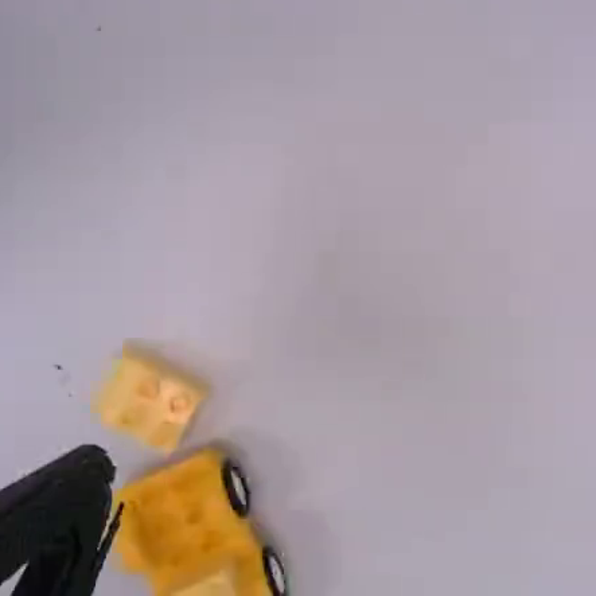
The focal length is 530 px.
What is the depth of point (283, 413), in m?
0.26
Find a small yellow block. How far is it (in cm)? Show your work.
Position in the image: (148, 400)
Opposite edges: (109, 379), (188, 420)
Size in the image = sqrt((188 - 109)**2 + (420 - 379)**2) = 89 px
Actual size ~ 3.9 cm
Distance from the camera = focal length * actual size / size in the image = 530 * 3.9 / 89 = 23.2 cm
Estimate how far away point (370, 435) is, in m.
0.26
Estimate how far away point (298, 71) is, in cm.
24.7
